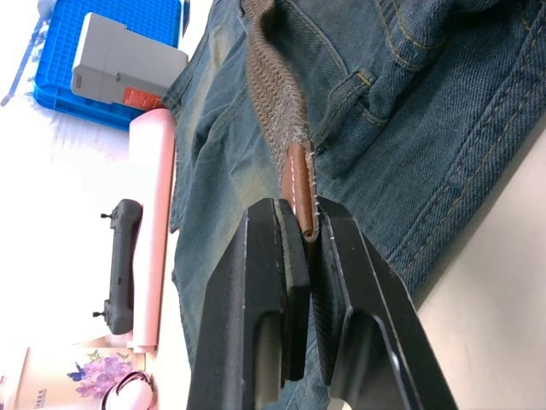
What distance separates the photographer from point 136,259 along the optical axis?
0.505m

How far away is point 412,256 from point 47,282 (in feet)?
1.901

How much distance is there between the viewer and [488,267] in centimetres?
11.4

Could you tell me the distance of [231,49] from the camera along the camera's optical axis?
367mm

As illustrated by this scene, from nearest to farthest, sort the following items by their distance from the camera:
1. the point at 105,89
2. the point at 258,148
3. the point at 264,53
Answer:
the point at 264,53, the point at 258,148, the point at 105,89

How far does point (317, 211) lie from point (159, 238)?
1.531 ft

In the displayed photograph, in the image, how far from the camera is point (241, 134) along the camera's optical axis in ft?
0.988

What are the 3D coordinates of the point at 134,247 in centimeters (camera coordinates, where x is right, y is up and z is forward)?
(-20.9, -7.1, 51.9)

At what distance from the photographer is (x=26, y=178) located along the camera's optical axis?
558 mm

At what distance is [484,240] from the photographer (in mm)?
116

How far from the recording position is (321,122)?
0.577 feet

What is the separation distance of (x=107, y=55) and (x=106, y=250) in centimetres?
32.7

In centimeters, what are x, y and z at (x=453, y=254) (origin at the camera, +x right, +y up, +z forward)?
(7.1, -2.0, 12.5)

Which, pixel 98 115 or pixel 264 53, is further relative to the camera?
pixel 98 115

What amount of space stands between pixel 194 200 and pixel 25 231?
1.192ft

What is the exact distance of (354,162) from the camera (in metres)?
0.169

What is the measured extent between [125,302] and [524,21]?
1.724ft

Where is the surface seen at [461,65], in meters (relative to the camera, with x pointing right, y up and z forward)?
(0.075, 0.053, 0.126)

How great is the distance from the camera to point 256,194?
265 mm

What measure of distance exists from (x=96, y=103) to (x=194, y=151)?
338mm

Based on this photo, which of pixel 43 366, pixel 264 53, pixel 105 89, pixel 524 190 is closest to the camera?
pixel 524 190

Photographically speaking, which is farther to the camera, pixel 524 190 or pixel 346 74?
pixel 346 74

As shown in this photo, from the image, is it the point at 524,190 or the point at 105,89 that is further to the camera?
the point at 105,89
